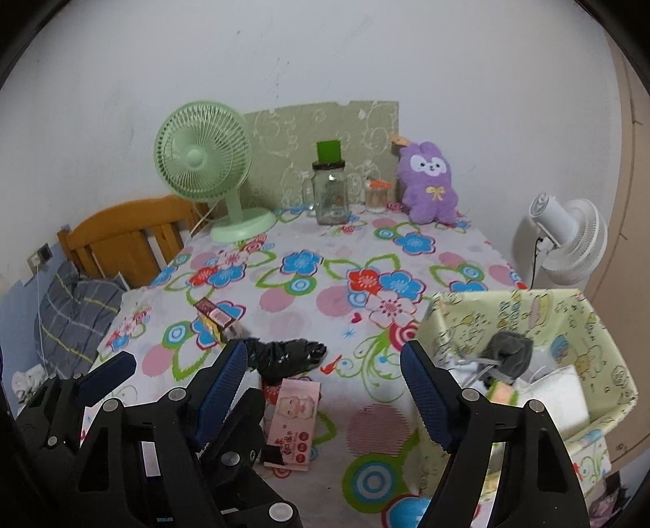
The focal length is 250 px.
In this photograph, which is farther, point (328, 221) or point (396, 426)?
point (328, 221)

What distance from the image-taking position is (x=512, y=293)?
7.00 inches

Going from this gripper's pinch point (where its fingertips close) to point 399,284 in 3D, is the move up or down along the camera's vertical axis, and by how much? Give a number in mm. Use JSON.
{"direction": "up", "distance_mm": 28}

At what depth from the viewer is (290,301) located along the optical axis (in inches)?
13.92

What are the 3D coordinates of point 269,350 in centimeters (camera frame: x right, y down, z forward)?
(-5.5, 7.4, 24.6)

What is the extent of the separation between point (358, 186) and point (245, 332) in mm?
494

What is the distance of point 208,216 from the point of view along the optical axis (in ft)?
2.259

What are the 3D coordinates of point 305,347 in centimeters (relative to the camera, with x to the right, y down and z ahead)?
(-1.8, 7.0, 24.7)

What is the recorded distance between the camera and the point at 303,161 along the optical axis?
0.604m

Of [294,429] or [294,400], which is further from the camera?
[294,400]

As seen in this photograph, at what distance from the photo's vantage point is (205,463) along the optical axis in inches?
2.47

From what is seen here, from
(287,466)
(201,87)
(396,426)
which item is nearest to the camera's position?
(287,466)

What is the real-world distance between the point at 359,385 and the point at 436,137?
62.1 cm

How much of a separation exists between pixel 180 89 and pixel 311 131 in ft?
1.339

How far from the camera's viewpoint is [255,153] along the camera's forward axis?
1.948ft

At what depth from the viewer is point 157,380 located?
0.814 feet

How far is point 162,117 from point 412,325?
2.676 ft

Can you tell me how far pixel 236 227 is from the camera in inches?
21.70

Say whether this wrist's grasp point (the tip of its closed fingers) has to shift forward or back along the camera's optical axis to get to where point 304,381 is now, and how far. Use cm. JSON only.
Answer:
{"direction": "forward", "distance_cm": 10.9}

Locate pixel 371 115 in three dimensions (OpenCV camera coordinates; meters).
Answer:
(0.122, -0.406, 0.522)

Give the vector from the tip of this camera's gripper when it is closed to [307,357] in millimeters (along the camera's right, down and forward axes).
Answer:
(-16, 42, 110)

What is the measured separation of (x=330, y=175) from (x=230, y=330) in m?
0.372

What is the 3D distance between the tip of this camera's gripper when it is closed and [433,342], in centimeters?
8.7

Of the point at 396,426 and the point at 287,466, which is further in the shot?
the point at 396,426

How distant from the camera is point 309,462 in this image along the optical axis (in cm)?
17.5

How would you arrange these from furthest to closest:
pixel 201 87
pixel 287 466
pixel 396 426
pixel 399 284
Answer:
1. pixel 201 87
2. pixel 399 284
3. pixel 396 426
4. pixel 287 466
